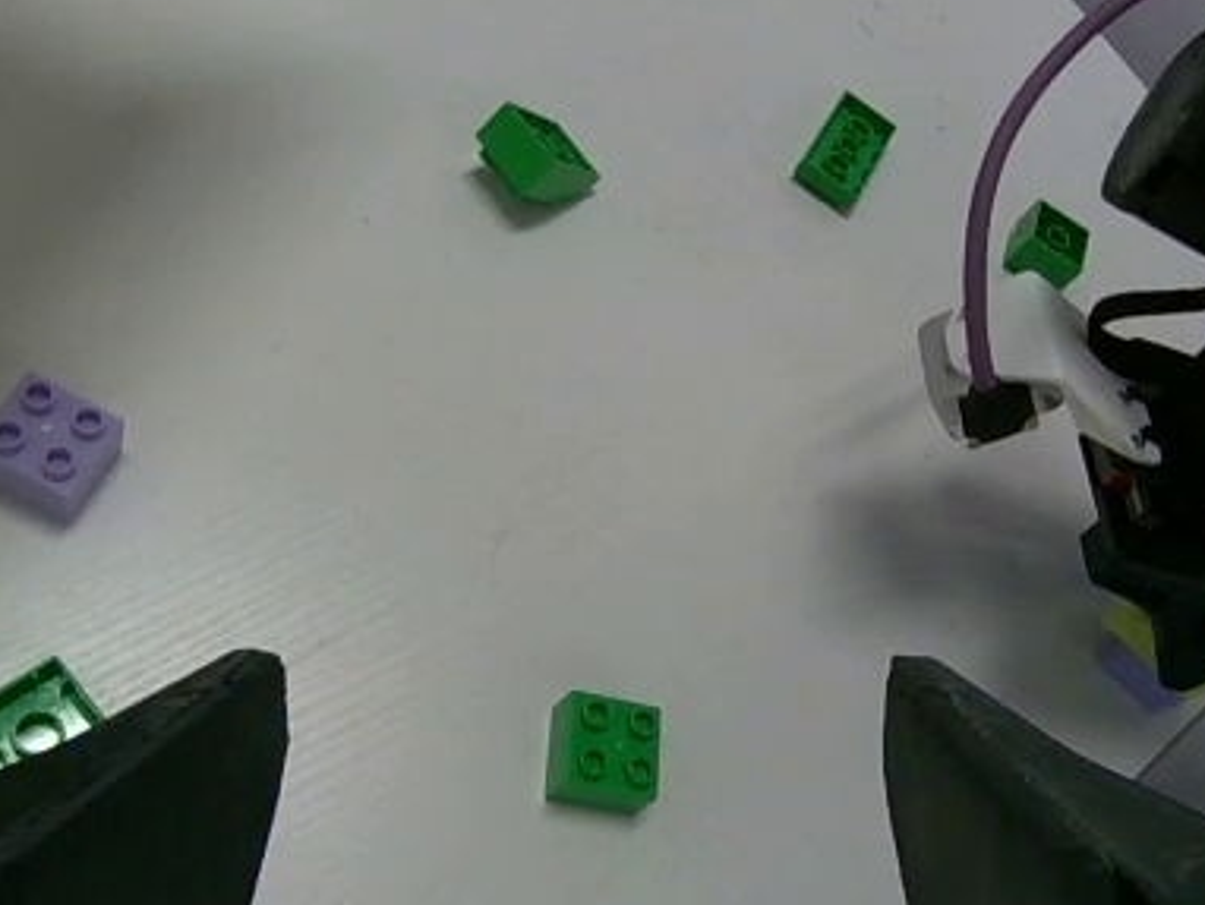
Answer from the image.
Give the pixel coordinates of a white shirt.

I can't spot any white shirt.

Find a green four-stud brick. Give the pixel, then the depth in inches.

(610, 748), 15.5 inches

